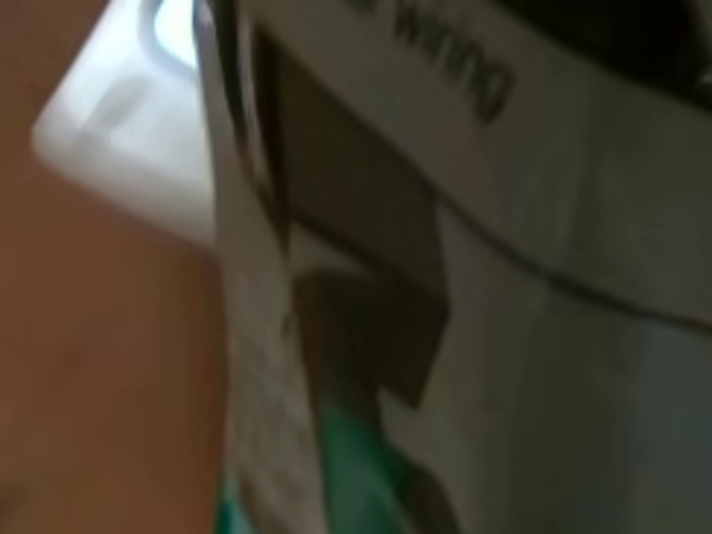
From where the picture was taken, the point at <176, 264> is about 14.5 in away.
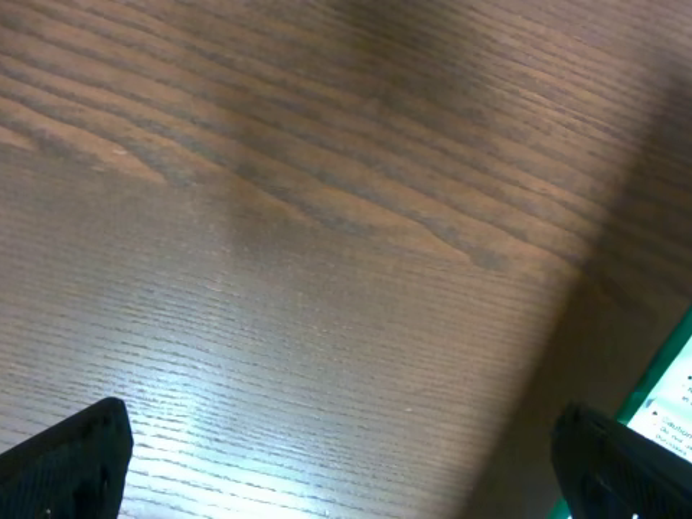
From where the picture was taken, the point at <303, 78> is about 9.3 in away.
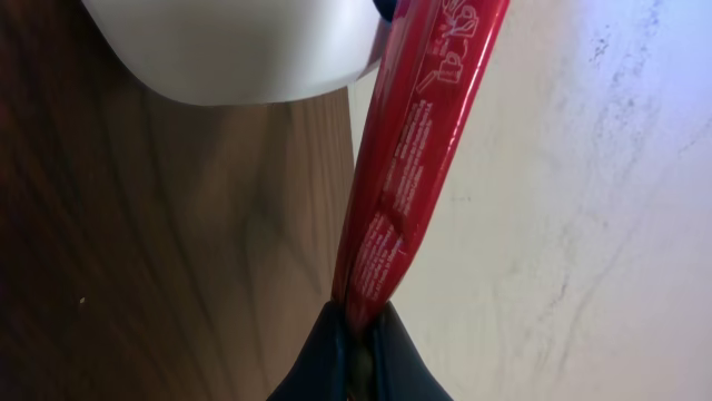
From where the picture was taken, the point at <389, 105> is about 2.9 in away.
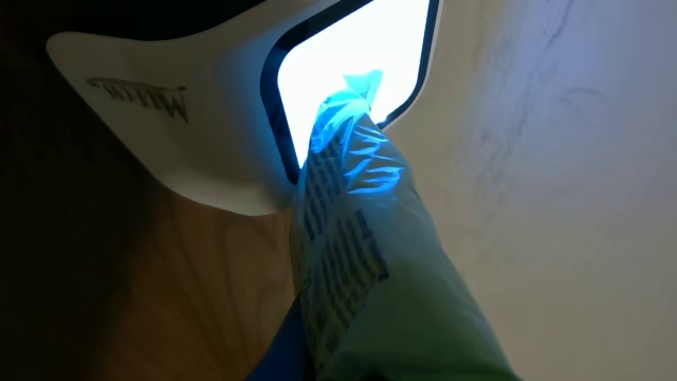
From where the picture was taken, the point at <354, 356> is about 2.5 in away.
